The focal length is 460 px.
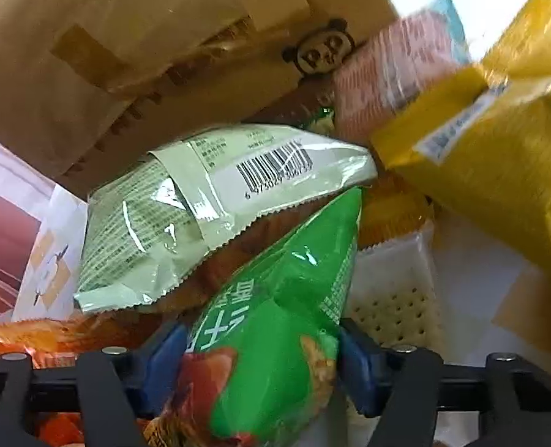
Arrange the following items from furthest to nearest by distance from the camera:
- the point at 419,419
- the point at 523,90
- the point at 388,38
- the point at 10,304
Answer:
the point at 10,304, the point at 388,38, the point at 523,90, the point at 419,419

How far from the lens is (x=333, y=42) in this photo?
0.271 metres

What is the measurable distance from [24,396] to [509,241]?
0.159m

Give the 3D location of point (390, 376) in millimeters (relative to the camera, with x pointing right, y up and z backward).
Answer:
(26, -34, -96)

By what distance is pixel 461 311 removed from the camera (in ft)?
0.624

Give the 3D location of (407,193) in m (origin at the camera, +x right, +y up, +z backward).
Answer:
(0.067, 0.015, -0.226)

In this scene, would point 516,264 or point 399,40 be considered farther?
point 399,40

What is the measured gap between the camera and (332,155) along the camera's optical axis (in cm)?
18.4

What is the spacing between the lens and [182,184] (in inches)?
6.81

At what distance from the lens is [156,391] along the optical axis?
9.8cm

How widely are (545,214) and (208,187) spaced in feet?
0.404

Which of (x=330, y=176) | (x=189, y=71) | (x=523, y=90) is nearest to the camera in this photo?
(x=523, y=90)

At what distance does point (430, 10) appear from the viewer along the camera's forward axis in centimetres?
23.5

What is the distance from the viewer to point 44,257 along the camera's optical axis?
545 millimetres

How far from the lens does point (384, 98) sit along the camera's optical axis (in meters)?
0.221

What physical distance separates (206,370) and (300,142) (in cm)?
10.7

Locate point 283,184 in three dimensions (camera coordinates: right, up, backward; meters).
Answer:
(0.003, 0.015, -0.175)

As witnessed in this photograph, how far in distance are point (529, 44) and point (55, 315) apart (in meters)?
0.478

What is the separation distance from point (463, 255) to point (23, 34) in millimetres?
282

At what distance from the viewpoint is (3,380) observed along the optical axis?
0.253ft

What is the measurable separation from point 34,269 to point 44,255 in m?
0.027

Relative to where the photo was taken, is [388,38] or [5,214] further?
[5,214]

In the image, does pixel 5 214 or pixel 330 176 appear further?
pixel 5 214
